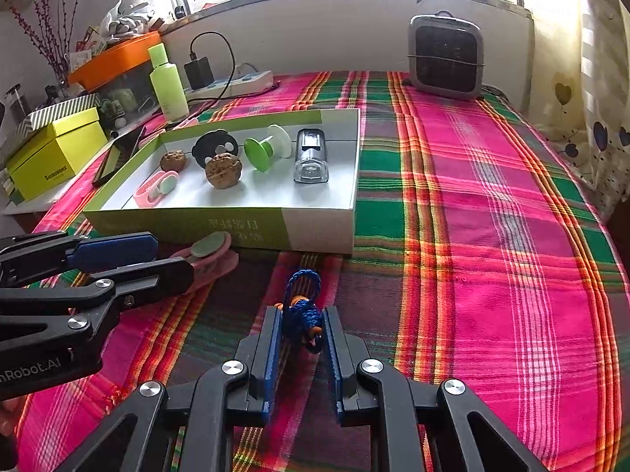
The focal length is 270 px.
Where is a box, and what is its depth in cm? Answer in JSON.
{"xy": [269, 211], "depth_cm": 14.4}
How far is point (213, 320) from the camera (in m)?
0.146
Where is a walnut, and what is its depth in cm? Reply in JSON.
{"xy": [223, 171], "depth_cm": 21.2}
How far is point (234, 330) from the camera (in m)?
0.140
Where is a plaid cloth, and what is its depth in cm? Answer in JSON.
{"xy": [482, 272], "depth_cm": 13.4}
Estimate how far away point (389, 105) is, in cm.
30.7
